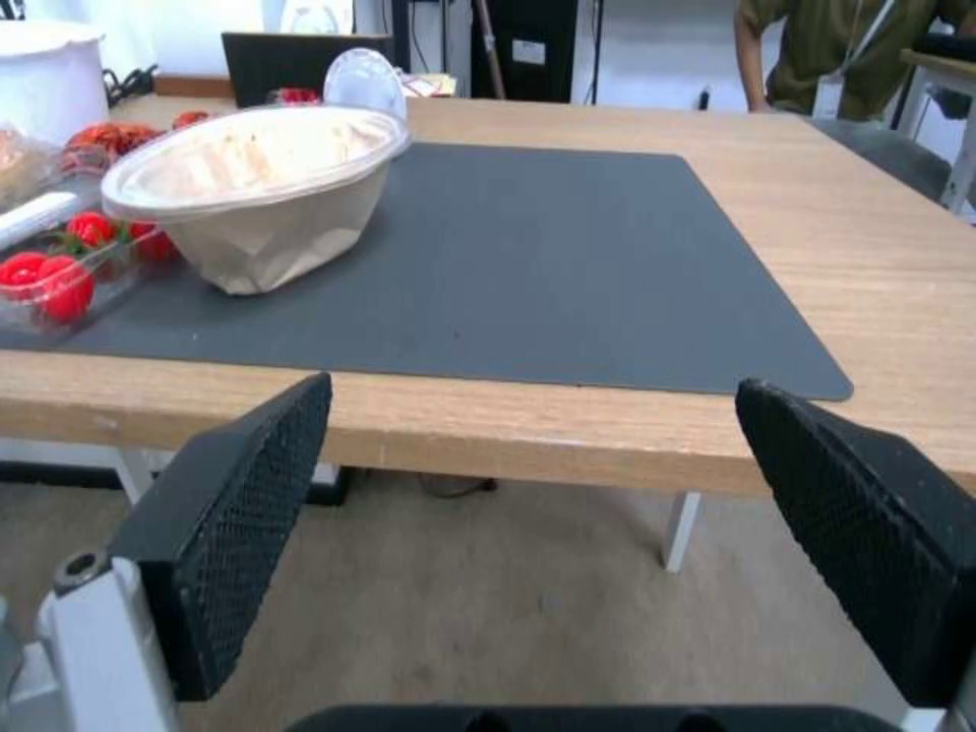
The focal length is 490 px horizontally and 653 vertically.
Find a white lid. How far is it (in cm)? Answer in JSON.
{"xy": [262, 156], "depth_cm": 38.8}
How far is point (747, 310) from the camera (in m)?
0.342
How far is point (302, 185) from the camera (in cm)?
28.2
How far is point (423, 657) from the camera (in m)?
0.954
